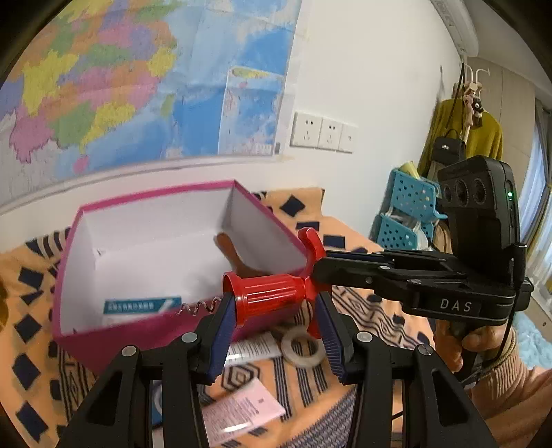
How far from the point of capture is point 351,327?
0.278 ft

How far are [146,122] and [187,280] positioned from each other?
0.279 m

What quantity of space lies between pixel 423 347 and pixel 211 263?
1.077 ft

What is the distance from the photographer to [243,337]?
0.244 metres

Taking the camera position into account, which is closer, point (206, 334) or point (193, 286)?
point (206, 334)

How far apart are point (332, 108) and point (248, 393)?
60.7 centimetres

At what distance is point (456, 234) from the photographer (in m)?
0.133

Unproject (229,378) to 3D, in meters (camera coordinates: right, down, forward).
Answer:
(-0.054, 0.154, 0.201)

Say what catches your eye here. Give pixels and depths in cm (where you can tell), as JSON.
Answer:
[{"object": "printed paper leaflet", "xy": [242, 414], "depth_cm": 15.5}, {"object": "open pink box", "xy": [114, 338], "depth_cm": 12.5}, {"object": "red corkscrew", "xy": [273, 298], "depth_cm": 12.5}, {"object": "small white tape ring", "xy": [304, 346]}, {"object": "patterned cloth", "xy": [345, 396], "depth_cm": 19.4}]

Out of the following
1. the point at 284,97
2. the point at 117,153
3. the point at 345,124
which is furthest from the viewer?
the point at 345,124

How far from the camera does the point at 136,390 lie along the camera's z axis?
4.5 centimetres

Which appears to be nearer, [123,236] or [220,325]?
[220,325]

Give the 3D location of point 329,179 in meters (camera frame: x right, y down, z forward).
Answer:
(0.158, -0.189, 0.604)

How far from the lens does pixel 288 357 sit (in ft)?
0.753

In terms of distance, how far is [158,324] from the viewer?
0.146m

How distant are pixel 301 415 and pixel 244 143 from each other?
465mm

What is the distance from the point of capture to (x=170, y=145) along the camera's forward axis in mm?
322

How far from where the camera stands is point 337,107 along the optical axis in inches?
18.40
